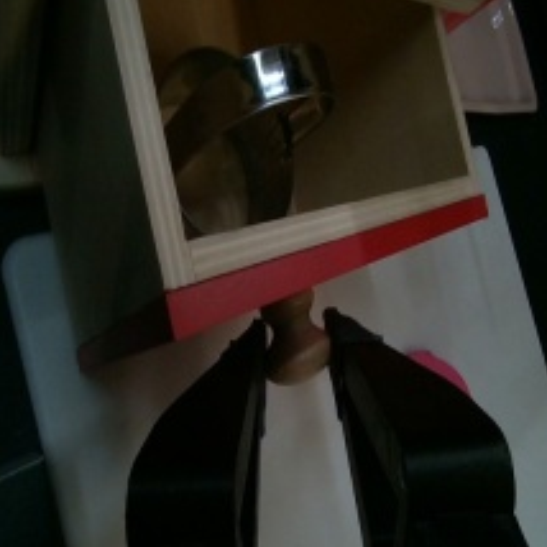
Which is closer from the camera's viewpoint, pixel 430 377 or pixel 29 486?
pixel 430 377

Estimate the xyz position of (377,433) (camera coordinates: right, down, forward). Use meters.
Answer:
(0.024, 0.028, 0.092)

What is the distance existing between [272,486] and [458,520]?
0.12 m

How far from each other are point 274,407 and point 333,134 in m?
0.10

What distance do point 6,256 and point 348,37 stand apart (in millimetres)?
156

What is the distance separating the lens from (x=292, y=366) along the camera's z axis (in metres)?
0.12

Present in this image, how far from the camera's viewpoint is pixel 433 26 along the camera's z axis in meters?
0.16

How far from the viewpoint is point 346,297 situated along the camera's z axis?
0.762ft

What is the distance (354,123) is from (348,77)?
16mm

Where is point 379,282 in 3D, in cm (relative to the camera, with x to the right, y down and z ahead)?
(6.7, 0.4, 25.1)

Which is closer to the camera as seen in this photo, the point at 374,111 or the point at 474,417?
the point at 474,417

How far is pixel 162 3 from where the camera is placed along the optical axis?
0.627 ft

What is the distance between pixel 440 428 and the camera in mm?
78

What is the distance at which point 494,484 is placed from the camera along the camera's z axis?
2.78 inches

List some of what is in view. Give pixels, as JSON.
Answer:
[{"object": "small wooden knob", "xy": [290, 331]}, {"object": "wire handle", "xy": [251, 111]}]

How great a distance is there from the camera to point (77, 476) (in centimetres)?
14.6

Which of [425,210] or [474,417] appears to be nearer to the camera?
[474,417]

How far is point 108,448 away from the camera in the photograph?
0.15 m
